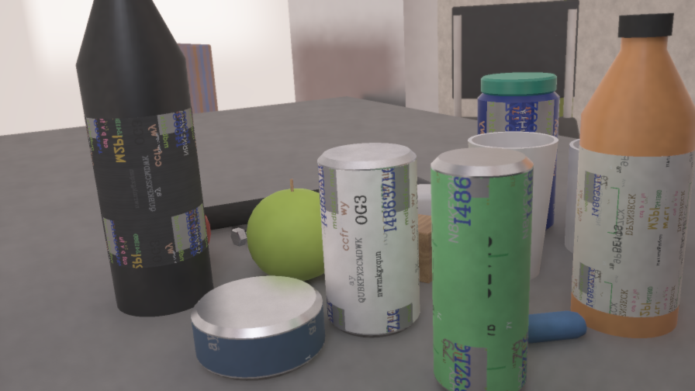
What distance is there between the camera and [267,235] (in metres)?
0.472

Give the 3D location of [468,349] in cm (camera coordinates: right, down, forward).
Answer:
(6.5, 8.2, 32.5)

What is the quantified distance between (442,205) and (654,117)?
5.71 inches

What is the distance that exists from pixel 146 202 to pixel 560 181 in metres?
0.520

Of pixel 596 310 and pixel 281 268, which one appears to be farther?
pixel 281 268

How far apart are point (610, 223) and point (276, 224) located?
0.237 m

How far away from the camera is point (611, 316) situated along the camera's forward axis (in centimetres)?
39.5

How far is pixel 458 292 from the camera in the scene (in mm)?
320

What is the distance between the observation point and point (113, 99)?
0.413 meters

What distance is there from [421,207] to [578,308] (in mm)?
218

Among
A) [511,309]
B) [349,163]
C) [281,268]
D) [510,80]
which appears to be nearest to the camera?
[511,309]

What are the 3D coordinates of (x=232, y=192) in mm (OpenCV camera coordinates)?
(-150, -5, 792)

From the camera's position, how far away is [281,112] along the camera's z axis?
1471 mm

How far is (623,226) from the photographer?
376mm

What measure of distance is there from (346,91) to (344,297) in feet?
4.664

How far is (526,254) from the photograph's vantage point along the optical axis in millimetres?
318

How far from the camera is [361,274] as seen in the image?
15.54 inches

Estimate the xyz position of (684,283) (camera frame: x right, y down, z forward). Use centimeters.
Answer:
(25.8, 6.7, 46.6)

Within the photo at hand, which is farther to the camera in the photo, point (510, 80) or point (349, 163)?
point (510, 80)

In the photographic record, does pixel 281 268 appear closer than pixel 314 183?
Yes

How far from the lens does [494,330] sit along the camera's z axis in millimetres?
320

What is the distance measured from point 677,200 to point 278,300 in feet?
0.835

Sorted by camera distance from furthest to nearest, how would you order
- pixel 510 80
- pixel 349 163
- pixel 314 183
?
pixel 314 183
pixel 510 80
pixel 349 163
